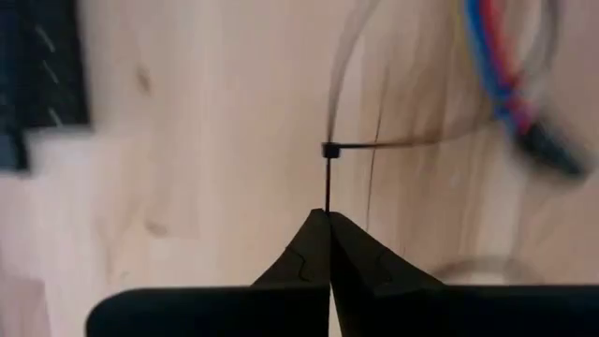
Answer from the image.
Work out how far pixel (194,124) is from the camera's viewpoint. A rough figure will do. Use a full sentence.
The distance between the camera and pixel (194,124) comes out to 179 millimetres.

Can you tell how far the ziptie @ (329,151) is from the camera? A rough figure will do. Use a full sentence.
The image puts the ziptie @ (329,151) at a depth of 169 millimetres.

how far away is pixel (189,42) from the camera in this shot
A rough figure will do. Use a full sentence.
The distance from the camera to pixel (189,42) is 172 millimetres.

How far into the scene is pixel (382,144), counting from the camera? A rough figure will do. Use a full sentence.
Relative to the camera, pixel (382,144) sits at a depth of 165 millimetres.

Along the camera's optical axis, how much farther is pixel (139,149) than pixel (397,102)? A rough figure will do. Use a full sentence.
From the viewpoint, pixel (139,149) is farther than pixel (397,102) by approximately 26 millimetres.

